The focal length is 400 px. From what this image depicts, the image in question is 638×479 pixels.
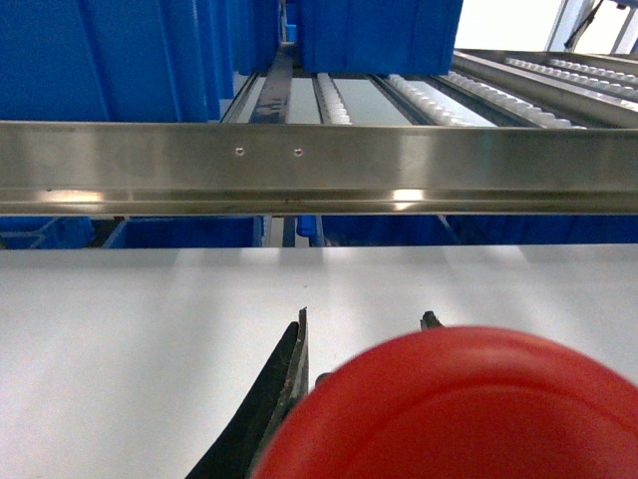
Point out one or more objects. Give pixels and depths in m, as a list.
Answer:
- red button (470,409): 0.055 m

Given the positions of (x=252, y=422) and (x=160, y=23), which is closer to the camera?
(x=252, y=422)

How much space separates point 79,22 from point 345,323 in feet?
1.195

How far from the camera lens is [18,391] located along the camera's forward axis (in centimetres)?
36.1

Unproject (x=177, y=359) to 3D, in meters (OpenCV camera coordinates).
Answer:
(-0.145, 0.107, 0.393)

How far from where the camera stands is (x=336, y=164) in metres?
0.394

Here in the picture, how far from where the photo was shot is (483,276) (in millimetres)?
451

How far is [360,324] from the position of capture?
44.5cm

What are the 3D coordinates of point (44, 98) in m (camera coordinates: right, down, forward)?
(-0.273, -0.148, 0.390)

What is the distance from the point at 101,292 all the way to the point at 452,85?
69.2cm

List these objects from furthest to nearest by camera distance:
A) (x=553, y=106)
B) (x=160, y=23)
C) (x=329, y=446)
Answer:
(x=553, y=106) → (x=160, y=23) → (x=329, y=446)

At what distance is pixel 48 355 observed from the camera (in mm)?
393

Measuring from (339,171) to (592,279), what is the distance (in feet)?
1.174

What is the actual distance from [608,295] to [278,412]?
55.3 cm

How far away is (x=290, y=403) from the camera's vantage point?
75 mm

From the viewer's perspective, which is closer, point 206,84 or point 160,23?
point 160,23

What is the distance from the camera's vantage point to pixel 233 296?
1.458 feet

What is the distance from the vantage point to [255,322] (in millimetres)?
436
